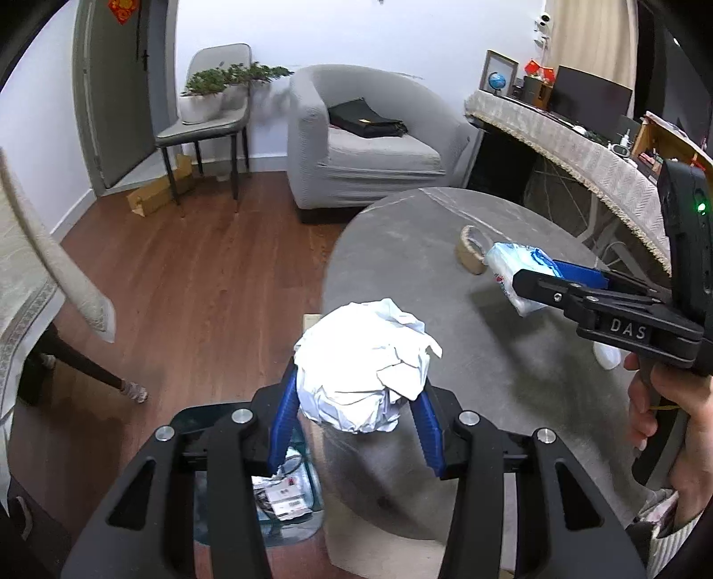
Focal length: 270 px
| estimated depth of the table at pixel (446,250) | 26.5 centimetres |
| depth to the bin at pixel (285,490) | 47.5 centimetres |
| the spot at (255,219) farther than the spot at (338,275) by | 91.5 centimetres |
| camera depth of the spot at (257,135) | 131.5 centimetres |
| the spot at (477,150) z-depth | 127.0 centimetres |
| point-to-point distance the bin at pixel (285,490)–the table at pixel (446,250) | 57.4 centimetres |
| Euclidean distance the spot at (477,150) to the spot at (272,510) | 175.5 centimetres |
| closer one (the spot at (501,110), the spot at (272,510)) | The spot at (272,510) |
